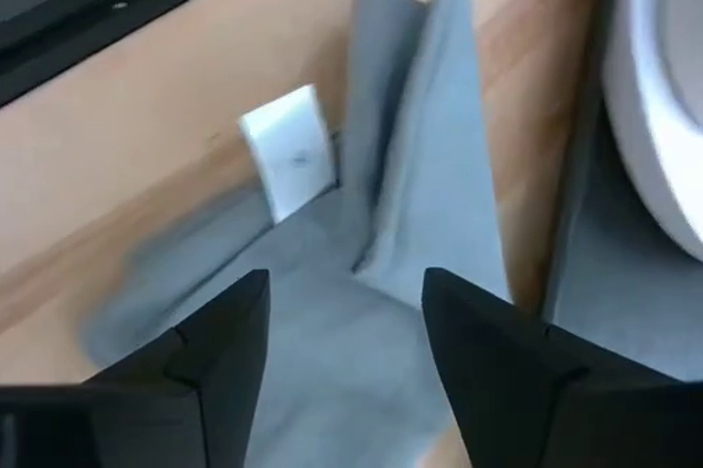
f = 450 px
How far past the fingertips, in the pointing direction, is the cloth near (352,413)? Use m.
Something like 0.041 m.
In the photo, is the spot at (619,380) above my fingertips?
No.
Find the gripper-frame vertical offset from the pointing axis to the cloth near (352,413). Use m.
I'd say 0.076 m down.
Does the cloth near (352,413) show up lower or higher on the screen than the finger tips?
In the frame, the cloth near (352,413) appears lower than the finger tips.
